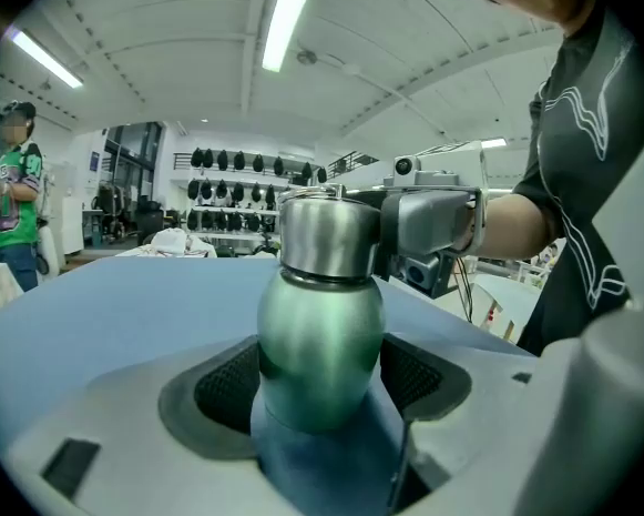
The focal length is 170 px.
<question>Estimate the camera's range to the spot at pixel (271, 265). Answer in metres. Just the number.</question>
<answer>0.44</answer>
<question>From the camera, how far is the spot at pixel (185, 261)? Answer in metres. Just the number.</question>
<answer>0.38</answer>
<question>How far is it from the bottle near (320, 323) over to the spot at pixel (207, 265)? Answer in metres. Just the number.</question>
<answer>0.42</answer>
